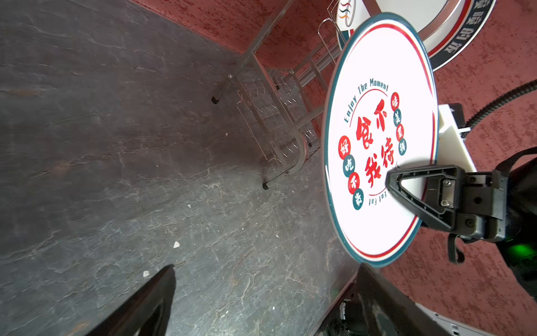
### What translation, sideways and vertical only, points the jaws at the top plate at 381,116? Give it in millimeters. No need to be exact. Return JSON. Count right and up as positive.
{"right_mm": 107, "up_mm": 48}

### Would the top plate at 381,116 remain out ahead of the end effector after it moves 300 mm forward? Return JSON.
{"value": false}

